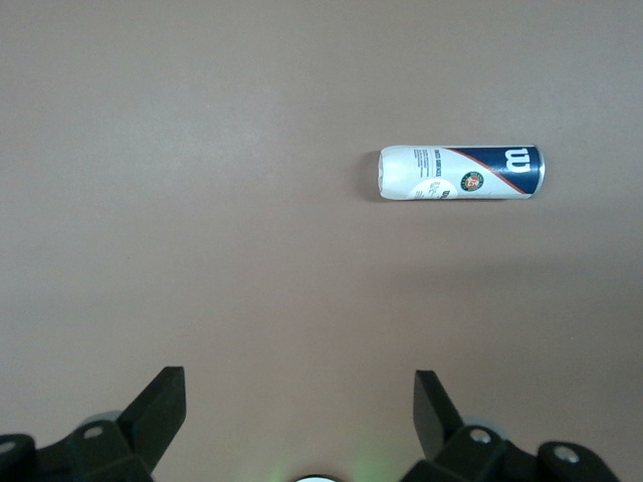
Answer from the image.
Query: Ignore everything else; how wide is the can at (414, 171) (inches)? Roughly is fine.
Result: 3 inches.
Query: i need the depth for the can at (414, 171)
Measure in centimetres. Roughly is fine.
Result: 51 centimetres.
